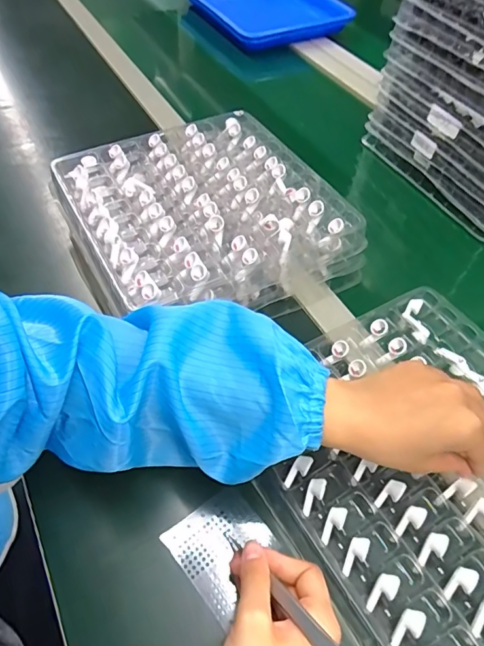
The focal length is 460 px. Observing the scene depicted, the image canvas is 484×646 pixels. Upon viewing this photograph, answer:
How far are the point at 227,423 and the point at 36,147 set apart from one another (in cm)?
56.2

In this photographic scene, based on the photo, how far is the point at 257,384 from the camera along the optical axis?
304mm

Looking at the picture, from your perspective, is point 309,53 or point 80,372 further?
point 309,53

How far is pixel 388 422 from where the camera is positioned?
0.29m

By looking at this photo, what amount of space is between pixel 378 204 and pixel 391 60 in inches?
7.81

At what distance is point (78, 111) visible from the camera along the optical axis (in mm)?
734

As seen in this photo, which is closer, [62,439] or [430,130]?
[62,439]

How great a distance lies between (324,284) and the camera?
1.612 feet

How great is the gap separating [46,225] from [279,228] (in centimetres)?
28.6

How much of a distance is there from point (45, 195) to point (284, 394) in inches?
18.11

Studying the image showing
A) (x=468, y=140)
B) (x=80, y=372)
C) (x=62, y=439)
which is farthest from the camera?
(x=468, y=140)

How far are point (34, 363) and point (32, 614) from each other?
360 millimetres

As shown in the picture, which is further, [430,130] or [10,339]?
[430,130]

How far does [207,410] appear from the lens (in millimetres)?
306

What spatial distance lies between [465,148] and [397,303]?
235 millimetres

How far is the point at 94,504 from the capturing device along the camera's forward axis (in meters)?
0.36

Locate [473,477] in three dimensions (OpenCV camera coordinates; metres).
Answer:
(0.173, 0.117, 0.351)

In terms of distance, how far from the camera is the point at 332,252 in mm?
470

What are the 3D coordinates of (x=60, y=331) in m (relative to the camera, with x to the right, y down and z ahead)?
(-0.122, 0.006, 0.306)

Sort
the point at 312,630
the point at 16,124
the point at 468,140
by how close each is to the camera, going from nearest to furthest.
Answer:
the point at 312,630
the point at 468,140
the point at 16,124

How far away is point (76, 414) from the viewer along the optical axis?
0.30m

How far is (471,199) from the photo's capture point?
574mm

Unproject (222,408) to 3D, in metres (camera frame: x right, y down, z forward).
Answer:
(-0.013, 0.057, 0.303)
